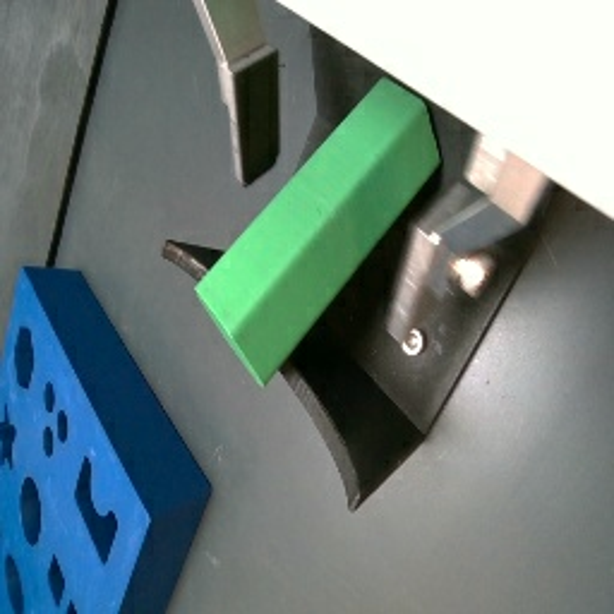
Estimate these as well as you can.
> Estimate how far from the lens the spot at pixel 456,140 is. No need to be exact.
15 cm
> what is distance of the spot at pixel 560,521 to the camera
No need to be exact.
15 cm
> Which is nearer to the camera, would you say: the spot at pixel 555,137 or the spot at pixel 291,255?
The spot at pixel 555,137
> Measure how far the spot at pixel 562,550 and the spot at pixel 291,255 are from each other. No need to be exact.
14 cm
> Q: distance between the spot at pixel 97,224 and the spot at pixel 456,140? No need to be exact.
32 cm
